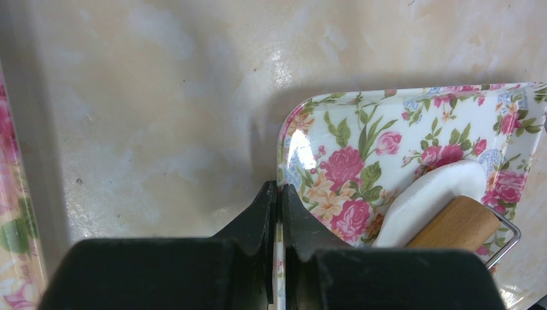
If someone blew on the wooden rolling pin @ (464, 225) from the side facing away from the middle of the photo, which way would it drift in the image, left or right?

Left.

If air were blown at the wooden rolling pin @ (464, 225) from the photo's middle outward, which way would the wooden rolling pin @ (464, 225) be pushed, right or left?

Right.

